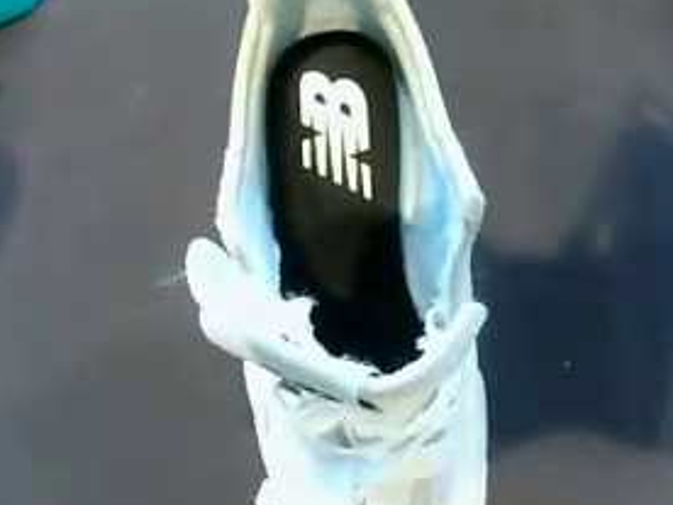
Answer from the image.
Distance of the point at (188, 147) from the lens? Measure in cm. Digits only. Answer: 27.0
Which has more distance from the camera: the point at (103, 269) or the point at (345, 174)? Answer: point at (103, 269)
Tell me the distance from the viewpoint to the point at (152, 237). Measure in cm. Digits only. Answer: 26.7
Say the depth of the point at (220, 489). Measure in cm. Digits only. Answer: 25.3
